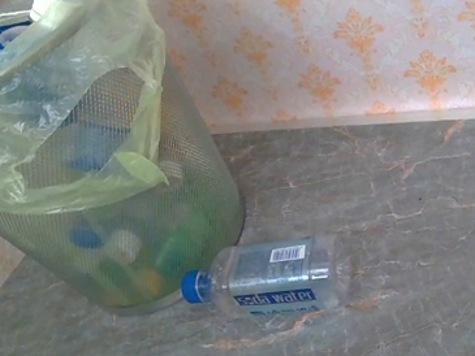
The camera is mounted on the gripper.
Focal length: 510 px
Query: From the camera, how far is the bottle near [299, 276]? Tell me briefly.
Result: Looking through the camera, the bottle near [299, 276] is about 43.1 cm away.
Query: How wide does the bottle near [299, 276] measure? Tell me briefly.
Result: From the image, the width of the bottle near [299, 276] is estimated at 6.5 cm.
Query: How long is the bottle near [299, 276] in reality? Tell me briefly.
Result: A ruler laid along the bottle near [299, 276] would read about 16.3 cm.
